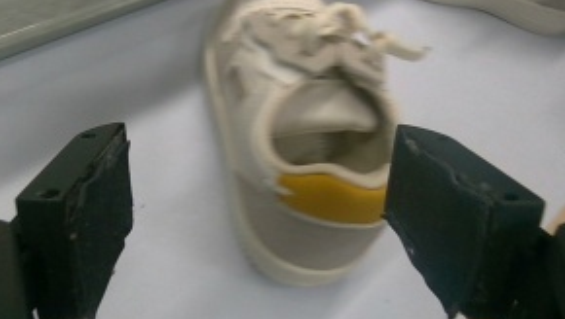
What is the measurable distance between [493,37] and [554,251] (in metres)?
0.282

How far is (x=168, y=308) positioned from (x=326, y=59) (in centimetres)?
11.7

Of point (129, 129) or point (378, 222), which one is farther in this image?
point (129, 129)

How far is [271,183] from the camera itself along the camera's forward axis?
0.146 m

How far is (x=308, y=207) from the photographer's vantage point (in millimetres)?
143

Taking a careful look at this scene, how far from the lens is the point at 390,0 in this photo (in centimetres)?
30.3

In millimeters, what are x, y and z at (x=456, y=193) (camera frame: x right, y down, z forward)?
(33, 6, 84)

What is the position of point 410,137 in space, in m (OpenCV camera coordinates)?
(0.029, -0.005, 0.100)

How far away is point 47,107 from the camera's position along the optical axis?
19.2 cm

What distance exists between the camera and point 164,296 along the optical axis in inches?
6.70

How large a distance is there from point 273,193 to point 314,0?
0.118m

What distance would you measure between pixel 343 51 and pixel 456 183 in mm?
94

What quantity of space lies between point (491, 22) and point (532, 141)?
0.100 meters

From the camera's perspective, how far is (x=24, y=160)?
177 mm

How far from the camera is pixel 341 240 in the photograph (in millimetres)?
160

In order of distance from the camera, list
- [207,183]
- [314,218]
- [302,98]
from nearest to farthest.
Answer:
[314,218]
[302,98]
[207,183]

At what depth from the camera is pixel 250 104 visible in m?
0.163

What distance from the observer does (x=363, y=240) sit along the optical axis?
0.170 meters

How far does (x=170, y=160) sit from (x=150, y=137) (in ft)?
0.052

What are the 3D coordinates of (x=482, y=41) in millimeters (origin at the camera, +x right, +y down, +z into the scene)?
(137, -82, 309)

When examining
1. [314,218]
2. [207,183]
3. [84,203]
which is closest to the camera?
[84,203]

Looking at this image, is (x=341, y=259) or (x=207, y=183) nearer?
(x=341, y=259)

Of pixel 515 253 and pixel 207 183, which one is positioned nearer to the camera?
pixel 515 253
